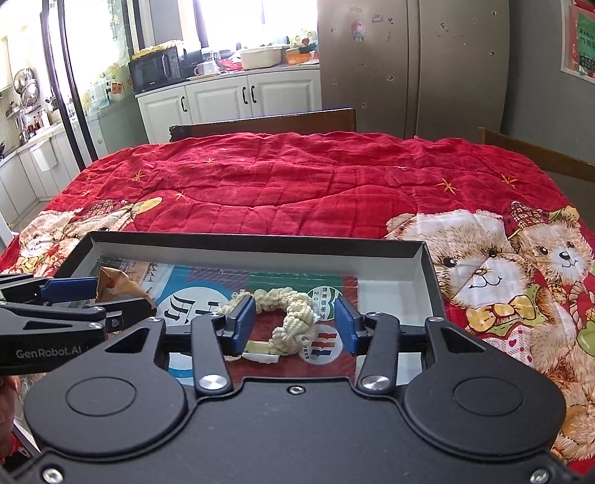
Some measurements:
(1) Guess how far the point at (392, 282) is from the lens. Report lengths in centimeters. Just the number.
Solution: 20.0
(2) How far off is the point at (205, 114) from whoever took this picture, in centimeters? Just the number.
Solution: 164.0
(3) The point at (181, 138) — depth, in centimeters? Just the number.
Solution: 62.5
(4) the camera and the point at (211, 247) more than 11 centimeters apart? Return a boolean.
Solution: true
